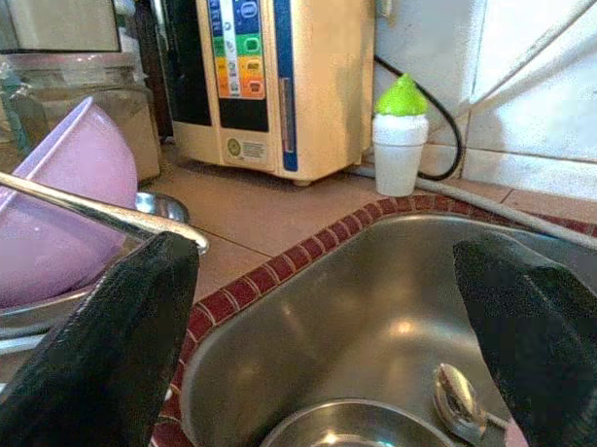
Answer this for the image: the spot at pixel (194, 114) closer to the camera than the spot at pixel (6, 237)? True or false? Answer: False.
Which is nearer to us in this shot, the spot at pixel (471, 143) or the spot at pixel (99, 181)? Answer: The spot at pixel (99, 181).
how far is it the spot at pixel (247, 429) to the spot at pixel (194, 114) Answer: 33.0 centimetres.
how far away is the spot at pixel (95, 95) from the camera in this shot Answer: 37.2 centimetres.
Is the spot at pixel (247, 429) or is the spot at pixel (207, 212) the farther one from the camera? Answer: The spot at pixel (207, 212).
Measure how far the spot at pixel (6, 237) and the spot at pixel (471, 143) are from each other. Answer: 41.7 centimetres.
